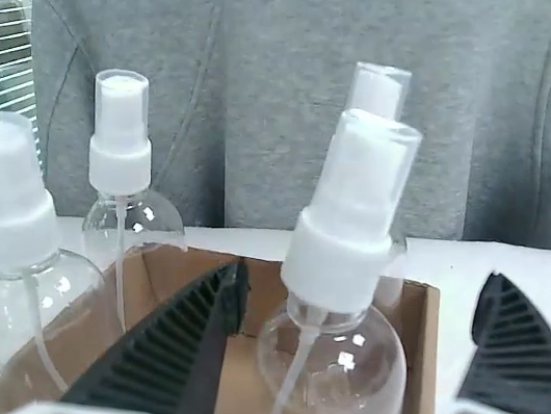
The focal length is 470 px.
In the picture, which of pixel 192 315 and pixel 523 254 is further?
pixel 523 254

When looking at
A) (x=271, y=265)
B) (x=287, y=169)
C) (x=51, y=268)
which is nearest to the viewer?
(x=51, y=268)

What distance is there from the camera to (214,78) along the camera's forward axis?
31.5 cm

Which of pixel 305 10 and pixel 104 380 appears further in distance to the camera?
pixel 305 10

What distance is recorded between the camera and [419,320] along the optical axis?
210 millimetres

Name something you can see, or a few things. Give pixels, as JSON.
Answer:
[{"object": "open brown cardboard box", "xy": [421, 358]}]

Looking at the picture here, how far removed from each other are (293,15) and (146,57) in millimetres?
109

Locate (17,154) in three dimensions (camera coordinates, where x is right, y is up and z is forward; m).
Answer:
(-0.070, 0.014, 0.128)

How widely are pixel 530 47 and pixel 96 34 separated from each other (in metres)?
0.284

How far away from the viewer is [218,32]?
30.3 cm

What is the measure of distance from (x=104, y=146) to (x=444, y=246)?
24.8 centimetres

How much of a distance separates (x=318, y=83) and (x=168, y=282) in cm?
15.6

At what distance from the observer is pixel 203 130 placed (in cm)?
34.0

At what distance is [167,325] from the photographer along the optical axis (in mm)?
102

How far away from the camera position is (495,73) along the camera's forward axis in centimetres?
28.9

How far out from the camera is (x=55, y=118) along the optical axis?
14.59 inches

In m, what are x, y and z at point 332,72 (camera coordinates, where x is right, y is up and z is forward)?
(0.036, 0.086, 0.299)

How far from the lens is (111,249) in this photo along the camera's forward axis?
195 millimetres
